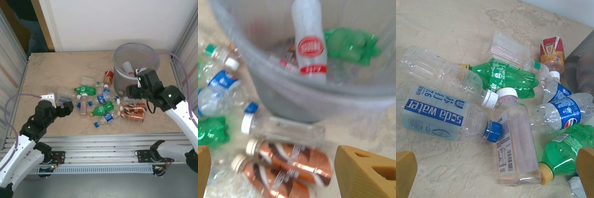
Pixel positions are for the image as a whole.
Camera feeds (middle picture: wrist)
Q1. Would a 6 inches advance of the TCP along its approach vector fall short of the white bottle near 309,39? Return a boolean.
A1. true

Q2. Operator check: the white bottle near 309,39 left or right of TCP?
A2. right

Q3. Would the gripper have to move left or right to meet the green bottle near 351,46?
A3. right

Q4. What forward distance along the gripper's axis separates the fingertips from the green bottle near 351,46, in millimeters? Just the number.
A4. 226

